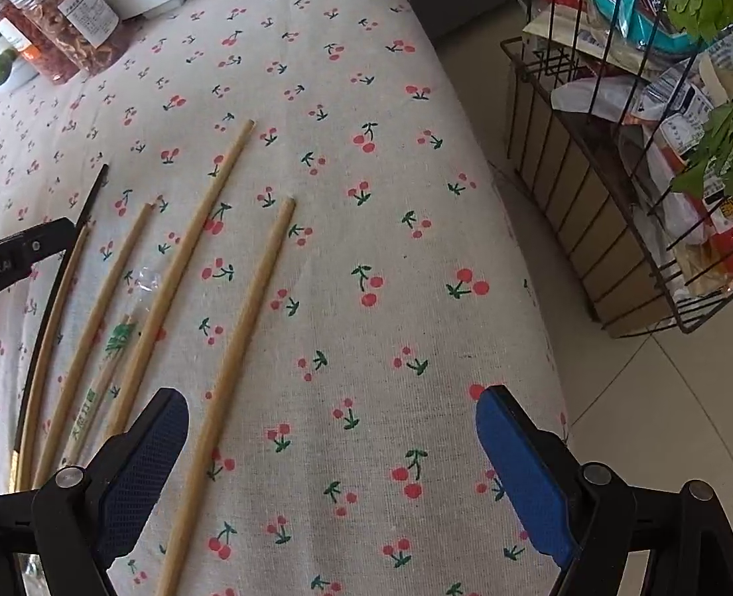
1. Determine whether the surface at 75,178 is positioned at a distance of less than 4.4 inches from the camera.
no
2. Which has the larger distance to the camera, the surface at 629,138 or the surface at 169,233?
the surface at 629,138
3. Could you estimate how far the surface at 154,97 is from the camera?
9.2 inches
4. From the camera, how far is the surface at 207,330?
7.0 inches
